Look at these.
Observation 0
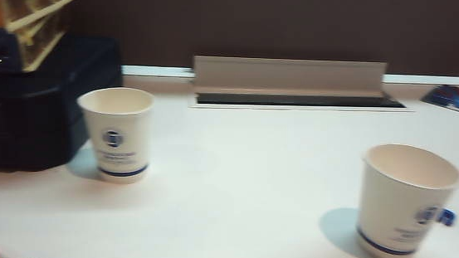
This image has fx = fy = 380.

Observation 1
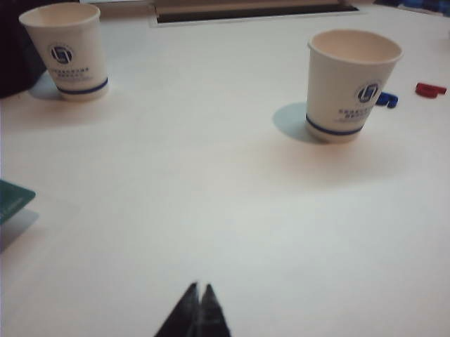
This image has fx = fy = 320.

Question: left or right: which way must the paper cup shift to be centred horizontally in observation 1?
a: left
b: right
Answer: a

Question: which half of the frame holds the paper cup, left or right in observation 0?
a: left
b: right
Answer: a

